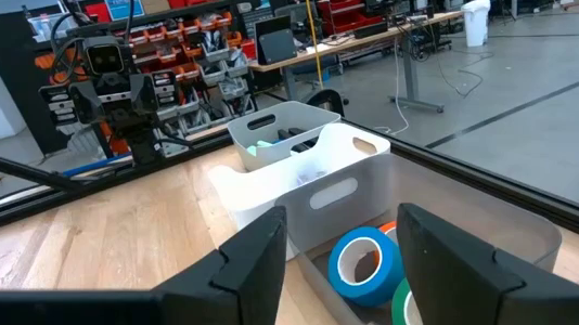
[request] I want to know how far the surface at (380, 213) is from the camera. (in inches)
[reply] 15.3 in
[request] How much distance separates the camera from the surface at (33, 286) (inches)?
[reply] 17.7 in
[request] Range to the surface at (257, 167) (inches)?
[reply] 20.7 in
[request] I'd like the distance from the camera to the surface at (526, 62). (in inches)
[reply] 143.8 in
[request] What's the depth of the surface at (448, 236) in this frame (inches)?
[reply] 3.1 in
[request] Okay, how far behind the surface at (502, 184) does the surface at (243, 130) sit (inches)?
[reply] 10.4 in
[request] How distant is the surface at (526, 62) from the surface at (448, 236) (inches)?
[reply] 178.3 in
